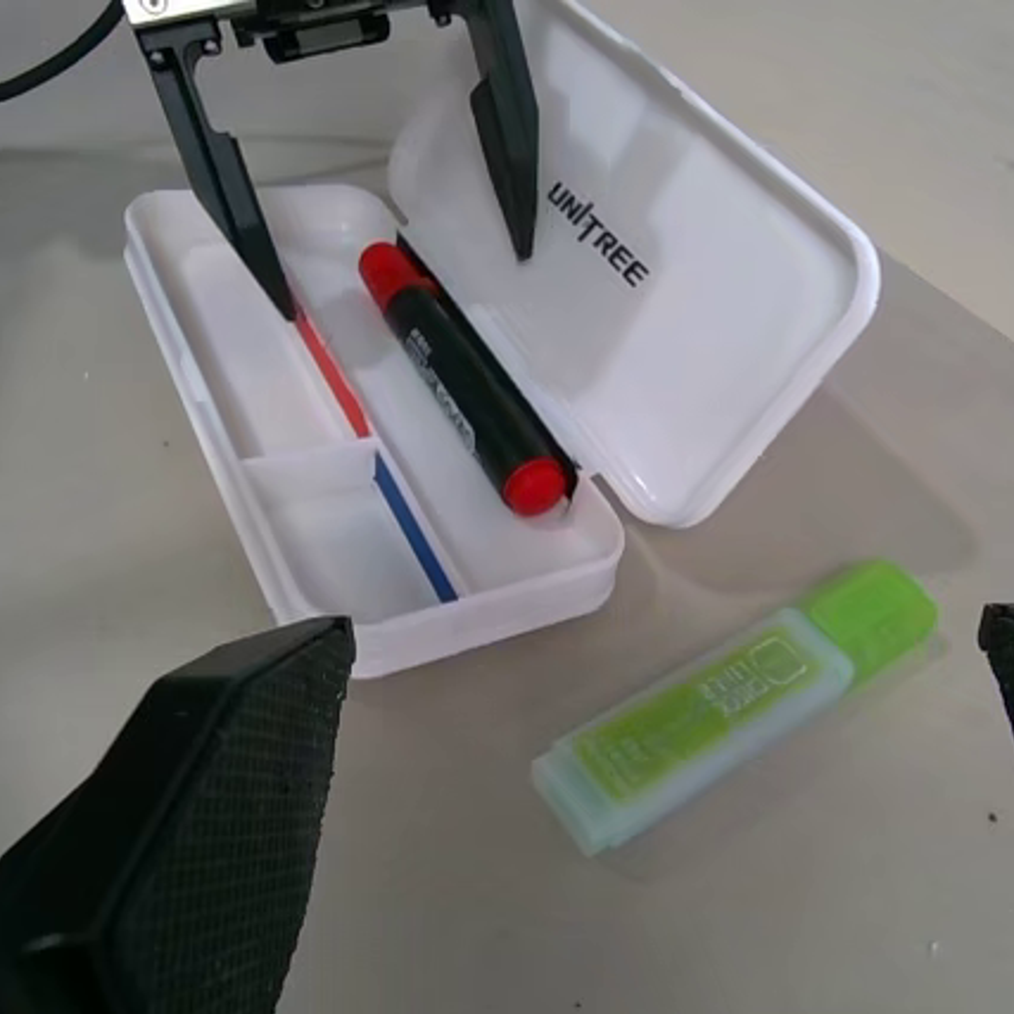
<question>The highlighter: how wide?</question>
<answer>24 mm</answer>
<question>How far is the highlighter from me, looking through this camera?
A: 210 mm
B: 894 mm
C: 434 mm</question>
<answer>A</answer>
